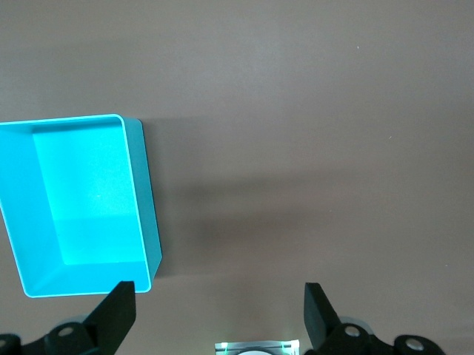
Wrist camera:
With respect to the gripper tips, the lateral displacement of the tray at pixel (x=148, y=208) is 164mm left.
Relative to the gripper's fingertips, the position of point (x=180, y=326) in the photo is lower.
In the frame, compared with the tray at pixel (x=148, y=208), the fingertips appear lower.
